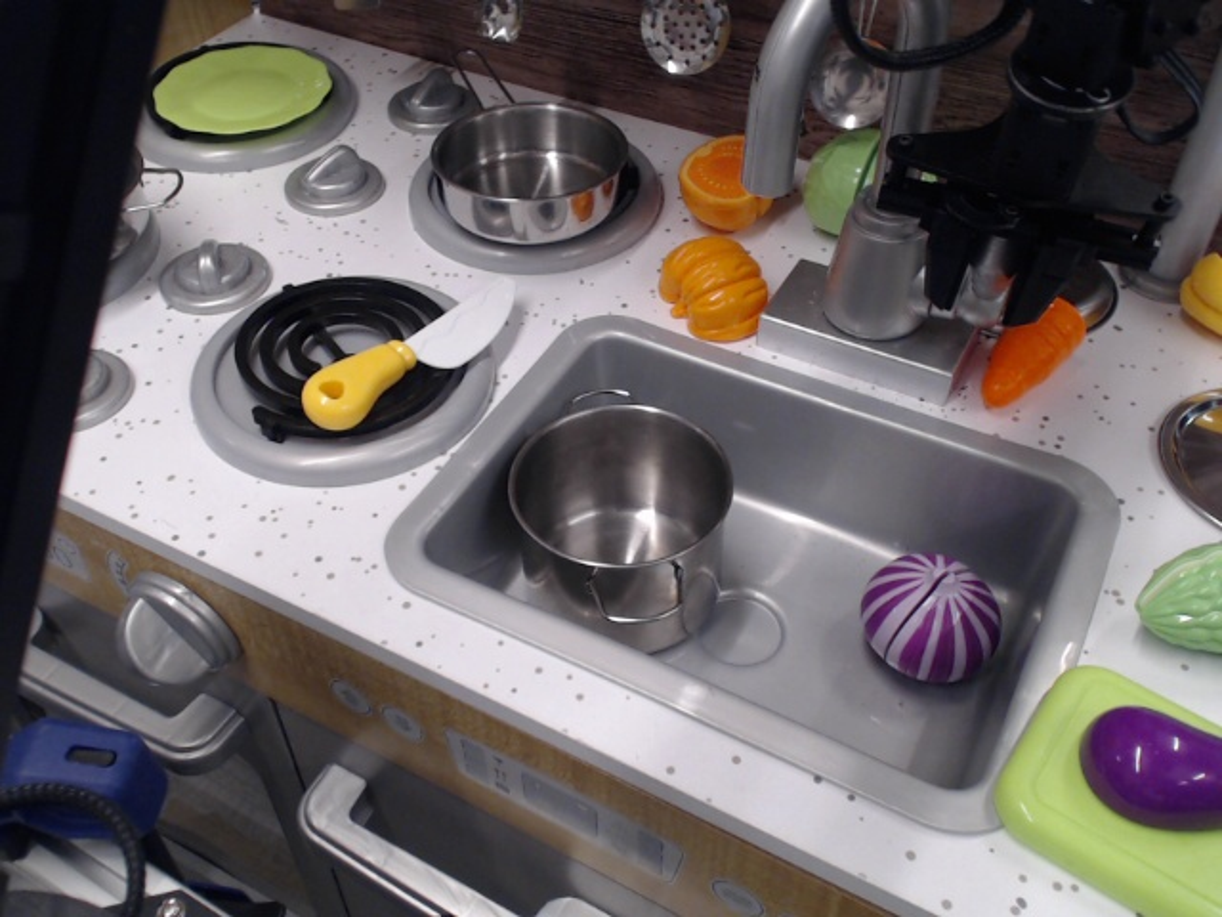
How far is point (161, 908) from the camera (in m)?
0.263
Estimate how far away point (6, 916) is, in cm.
26.2
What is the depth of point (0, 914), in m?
0.262
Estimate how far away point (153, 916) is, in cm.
26.2
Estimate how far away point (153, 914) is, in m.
0.262
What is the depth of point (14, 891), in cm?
26.6
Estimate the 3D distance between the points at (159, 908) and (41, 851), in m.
0.034
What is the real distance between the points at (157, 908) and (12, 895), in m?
0.034
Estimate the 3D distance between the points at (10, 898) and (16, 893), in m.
0.002
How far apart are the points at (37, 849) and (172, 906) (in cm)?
3.8
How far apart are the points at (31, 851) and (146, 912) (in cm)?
3.4
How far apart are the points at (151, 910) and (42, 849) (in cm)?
3.3
